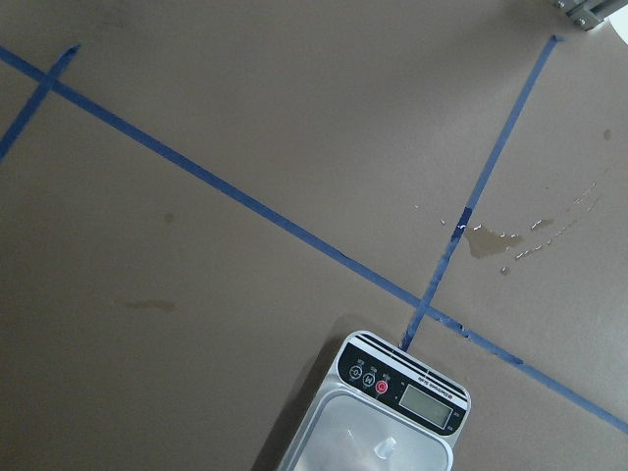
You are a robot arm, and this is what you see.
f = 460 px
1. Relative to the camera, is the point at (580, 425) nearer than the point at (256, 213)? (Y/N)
N
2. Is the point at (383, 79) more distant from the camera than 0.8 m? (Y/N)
N
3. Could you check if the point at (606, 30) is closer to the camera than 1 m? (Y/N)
Y
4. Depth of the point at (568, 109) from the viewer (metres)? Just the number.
0.519
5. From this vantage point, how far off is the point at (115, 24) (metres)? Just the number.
0.407
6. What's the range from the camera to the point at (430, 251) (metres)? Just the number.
0.470
